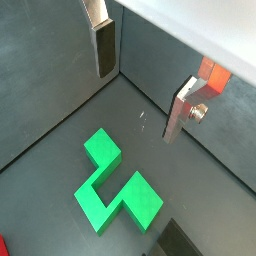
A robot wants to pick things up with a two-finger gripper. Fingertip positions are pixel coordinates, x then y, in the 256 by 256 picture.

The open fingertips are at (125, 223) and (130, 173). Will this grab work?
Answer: Yes

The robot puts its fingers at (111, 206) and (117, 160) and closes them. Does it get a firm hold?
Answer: No

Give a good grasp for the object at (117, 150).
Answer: [[82, 223], [104, 196]]

